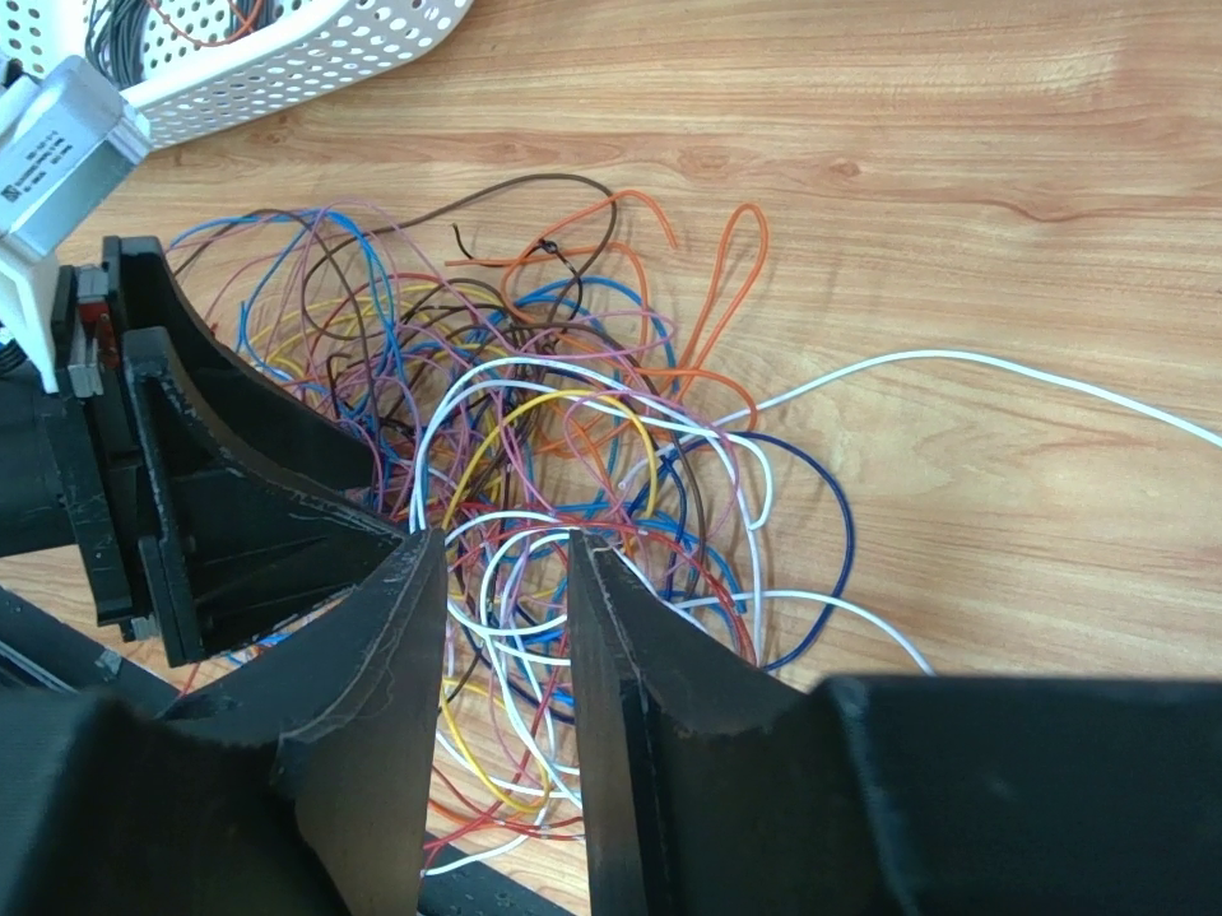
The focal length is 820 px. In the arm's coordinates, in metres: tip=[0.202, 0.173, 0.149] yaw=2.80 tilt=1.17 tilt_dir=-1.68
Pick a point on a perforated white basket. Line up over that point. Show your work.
Perforated white basket: pixel (331, 40)
Going straight down, the gripper lands at: (707, 590)
Error right in the image ≈ -0.114 m
Error up in the image ≈ 0.206 m
Image right, in the arm's axes = (cos(yaw), sin(yaw)) = (cos(2.80), sin(2.80)) = (-0.942, 0.335)
Image up, in the arm's axes = (-sin(yaw), cos(yaw)) = (-0.335, -0.942)
Move = error right * image right + error up * image up = -0.114 * (-0.942, 0.335) + 0.206 * (-0.335, -0.942) = (0.038, -0.232) m
Target = tip + move = (0.202, 0.173) + (0.038, -0.232) = (0.240, -0.059) m
Distance to move = sqrt(0.038^2 + (-0.232)^2) = 0.235 m
Already lined up (within 0.02 m)? 0.235 >= 0.02, so no
